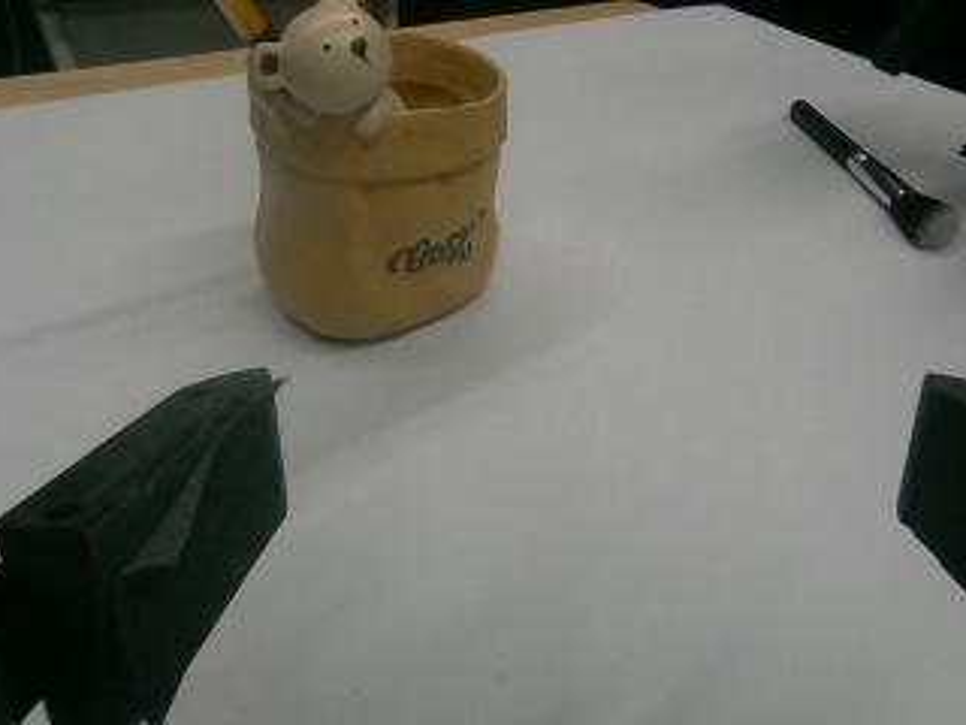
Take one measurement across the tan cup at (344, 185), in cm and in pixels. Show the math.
Physical size: about 7.1 cm
Edges: (261, 185), (493, 185)
Apparent size = 493 - 261 = 232 px
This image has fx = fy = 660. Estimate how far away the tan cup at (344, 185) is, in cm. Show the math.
Depth = focal length * physical size / apparent size = 660 * 7.1 / 232 = 20.2 cm
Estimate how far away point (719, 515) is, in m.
0.19
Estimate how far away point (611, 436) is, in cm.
20.3
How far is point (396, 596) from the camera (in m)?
0.16
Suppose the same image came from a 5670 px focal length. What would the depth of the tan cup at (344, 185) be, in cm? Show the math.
Depth = focal length * physical size / apparent size = 5670 * 7.1 / 232 = 173.5 cm
